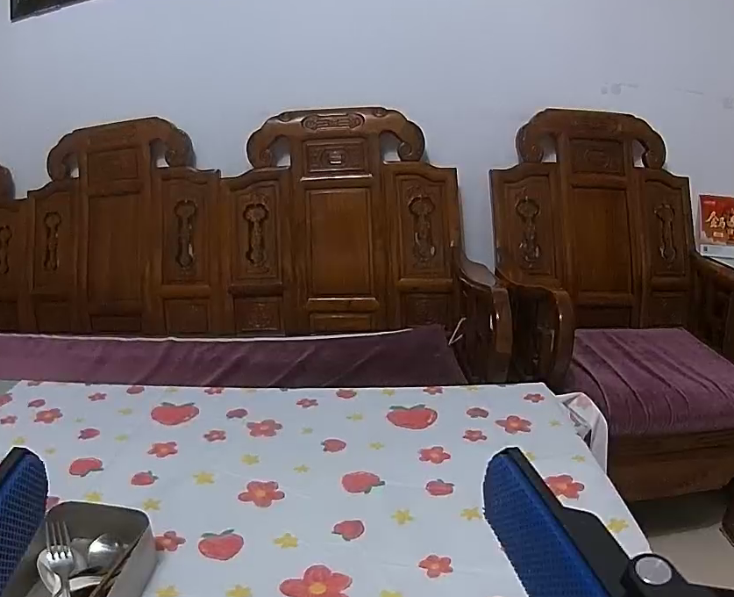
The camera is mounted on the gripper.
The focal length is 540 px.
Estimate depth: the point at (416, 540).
The camera is 21.6 inches from the point at (416, 540).
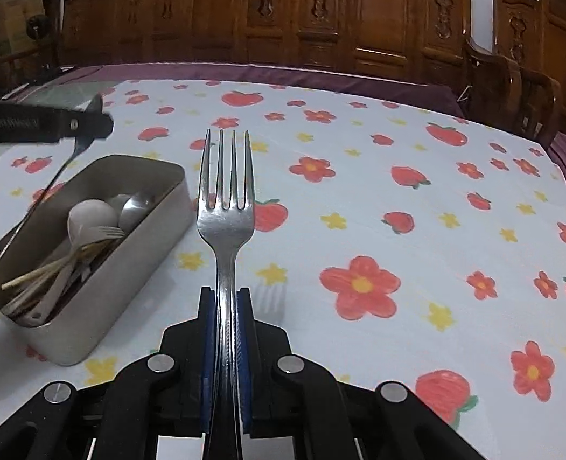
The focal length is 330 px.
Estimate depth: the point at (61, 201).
The camera is 10.9 inches from the point at (61, 201).
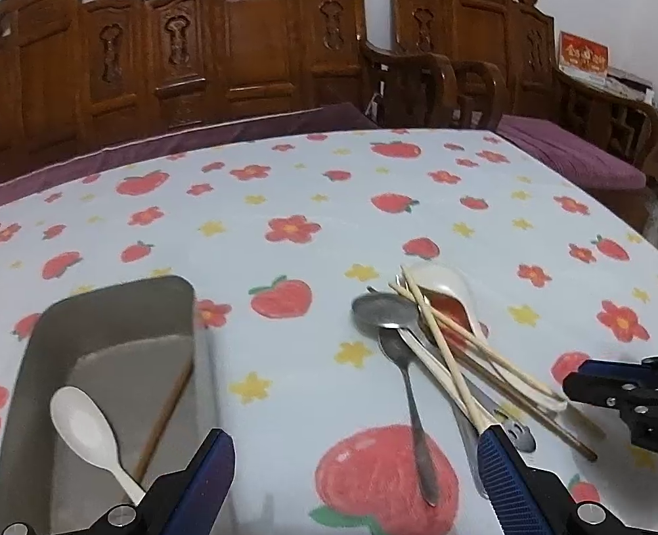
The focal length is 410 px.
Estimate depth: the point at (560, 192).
The camera is 20.4 inches from the point at (560, 192).
